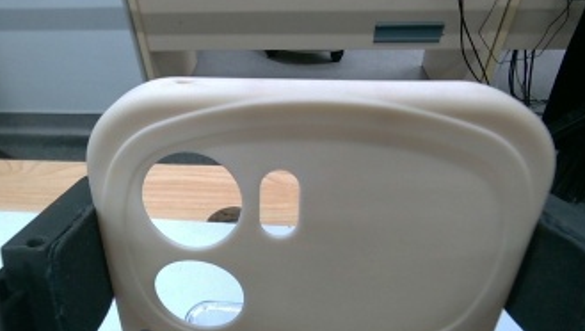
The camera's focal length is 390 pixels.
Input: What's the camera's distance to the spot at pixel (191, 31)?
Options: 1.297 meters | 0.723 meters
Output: 1.297 meters
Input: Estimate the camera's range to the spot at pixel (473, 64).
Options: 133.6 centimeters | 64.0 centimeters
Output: 133.6 centimeters
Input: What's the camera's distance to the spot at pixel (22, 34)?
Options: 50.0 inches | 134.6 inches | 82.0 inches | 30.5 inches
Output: 50.0 inches
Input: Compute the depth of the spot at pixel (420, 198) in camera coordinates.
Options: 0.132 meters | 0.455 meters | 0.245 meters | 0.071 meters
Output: 0.071 meters
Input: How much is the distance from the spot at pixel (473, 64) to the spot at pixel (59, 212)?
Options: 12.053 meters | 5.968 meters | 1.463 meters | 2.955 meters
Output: 1.463 meters
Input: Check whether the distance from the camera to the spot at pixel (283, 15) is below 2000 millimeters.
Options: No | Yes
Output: Yes
